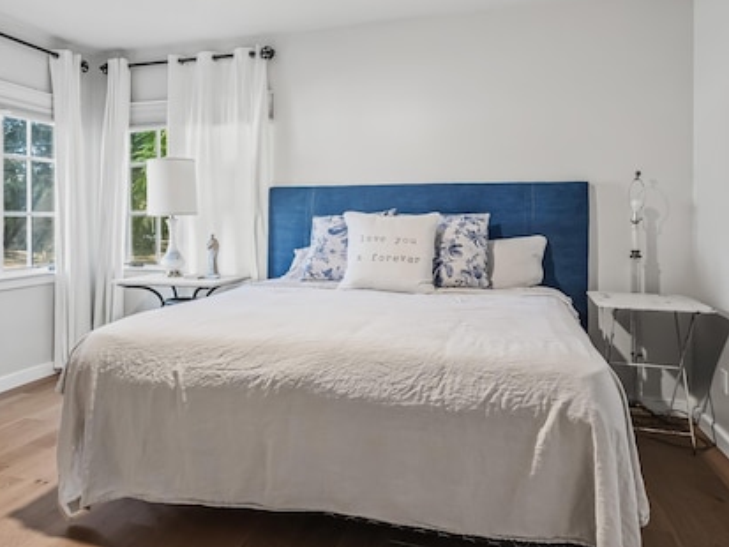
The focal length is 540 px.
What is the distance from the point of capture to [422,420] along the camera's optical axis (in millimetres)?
1613

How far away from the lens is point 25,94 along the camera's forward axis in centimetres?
363

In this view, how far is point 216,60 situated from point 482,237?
2.34 meters

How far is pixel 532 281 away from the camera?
123 inches

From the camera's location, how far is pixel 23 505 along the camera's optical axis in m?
2.14

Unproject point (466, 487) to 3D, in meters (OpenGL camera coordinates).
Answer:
(0.30, -0.62, -1.59)

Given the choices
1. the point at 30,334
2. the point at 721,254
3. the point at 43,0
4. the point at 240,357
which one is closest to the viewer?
the point at 240,357

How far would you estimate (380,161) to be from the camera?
143 inches

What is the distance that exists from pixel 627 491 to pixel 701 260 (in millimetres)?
2066

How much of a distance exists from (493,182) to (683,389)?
1628 mm

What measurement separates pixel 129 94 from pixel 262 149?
125cm

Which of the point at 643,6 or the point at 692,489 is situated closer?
the point at 692,489

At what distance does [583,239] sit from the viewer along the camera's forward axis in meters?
3.24

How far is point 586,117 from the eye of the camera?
10.7ft

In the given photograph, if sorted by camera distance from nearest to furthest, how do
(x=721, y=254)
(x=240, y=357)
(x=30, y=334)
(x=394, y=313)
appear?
(x=240, y=357) < (x=394, y=313) < (x=721, y=254) < (x=30, y=334)

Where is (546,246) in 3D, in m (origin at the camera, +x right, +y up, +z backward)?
(1.10, 0.17, -3.27)

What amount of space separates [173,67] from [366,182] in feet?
5.60

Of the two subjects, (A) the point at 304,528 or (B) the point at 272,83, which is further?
(B) the point at 272,83

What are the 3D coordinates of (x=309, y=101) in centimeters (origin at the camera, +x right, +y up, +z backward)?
(-38, 121, -374)

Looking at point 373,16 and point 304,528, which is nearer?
point 304,528

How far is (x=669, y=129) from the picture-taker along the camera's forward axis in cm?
314

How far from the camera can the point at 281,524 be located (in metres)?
2.02

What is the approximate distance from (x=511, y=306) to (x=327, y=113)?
6.53 ft
